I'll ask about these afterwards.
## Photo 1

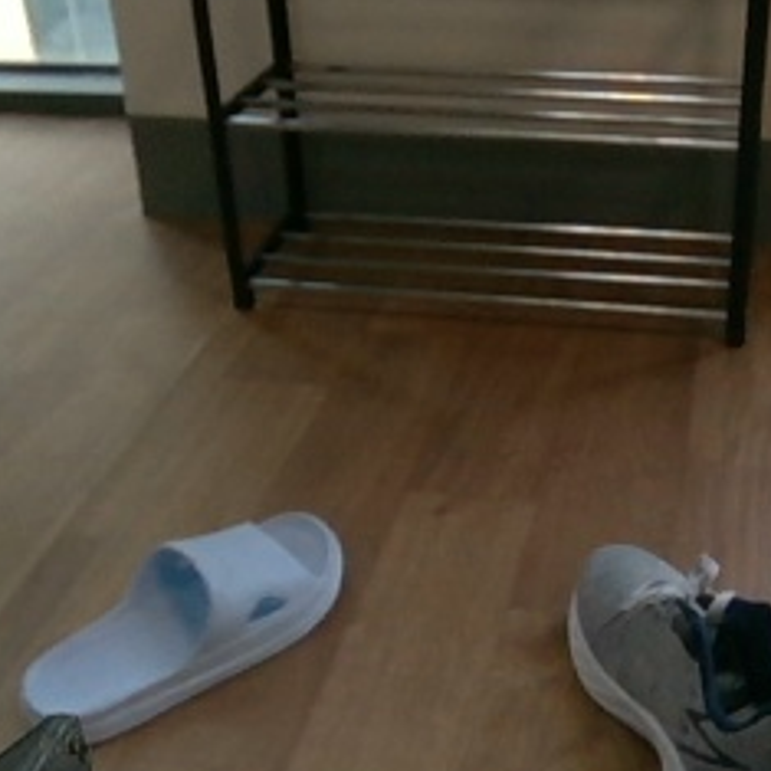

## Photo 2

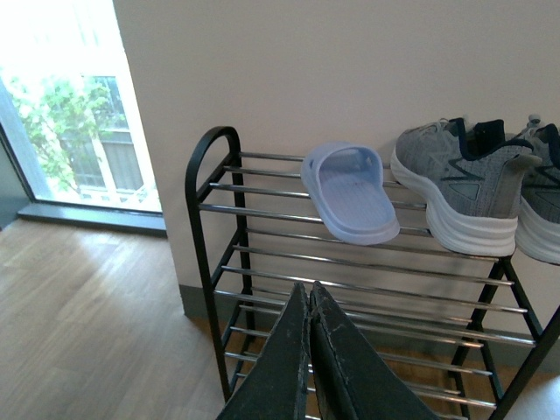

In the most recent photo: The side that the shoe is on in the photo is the right.
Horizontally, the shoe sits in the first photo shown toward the right.
